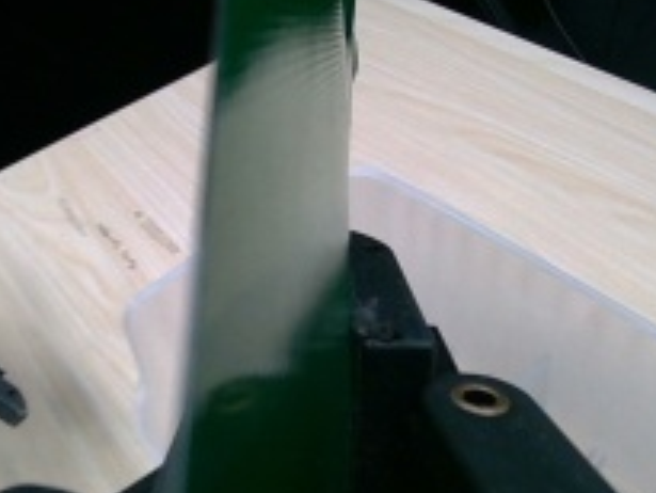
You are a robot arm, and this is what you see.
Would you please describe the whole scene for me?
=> A shiny green strip and black gripper parts fill the middle and bottom of the view. Behind them, a clear plastic container sits on a pale wood-grain surface. The area beyond the surface is very dark.
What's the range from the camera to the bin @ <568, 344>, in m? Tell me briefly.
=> Estimated at 0.269 m.
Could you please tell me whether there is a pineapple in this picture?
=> No, there is no pineapple in view.
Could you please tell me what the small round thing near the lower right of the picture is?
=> It is a brass-coloured metal ring around a hole in a black part.
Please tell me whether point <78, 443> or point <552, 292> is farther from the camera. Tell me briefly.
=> Point <78, 443> sits farther back.
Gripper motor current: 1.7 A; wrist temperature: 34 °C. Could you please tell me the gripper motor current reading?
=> The gripper motor current is 1.7 A.
